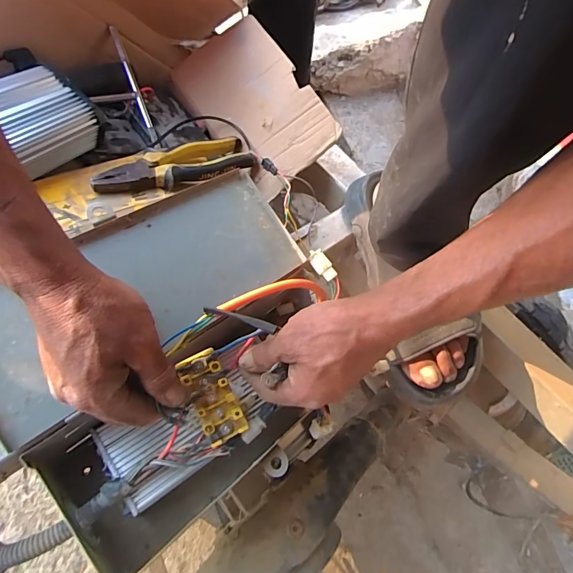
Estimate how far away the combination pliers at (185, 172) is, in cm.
45.8
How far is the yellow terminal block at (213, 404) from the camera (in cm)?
35.4
